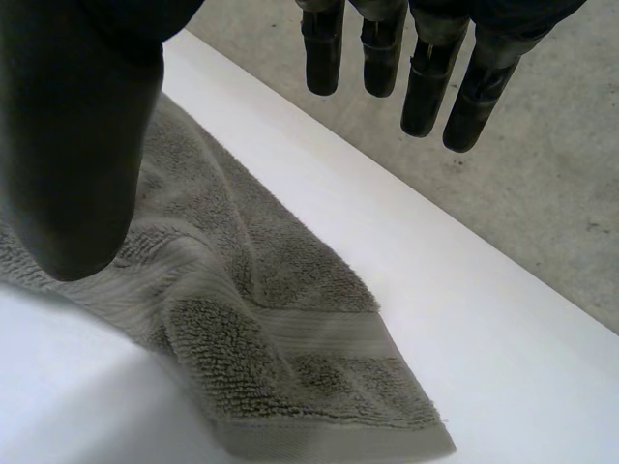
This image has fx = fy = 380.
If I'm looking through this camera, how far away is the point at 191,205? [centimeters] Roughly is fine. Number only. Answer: 27
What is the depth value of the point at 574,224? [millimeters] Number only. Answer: 549
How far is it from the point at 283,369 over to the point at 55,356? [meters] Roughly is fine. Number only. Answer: 0.11
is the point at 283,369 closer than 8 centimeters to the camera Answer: no
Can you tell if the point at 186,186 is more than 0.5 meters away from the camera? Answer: no
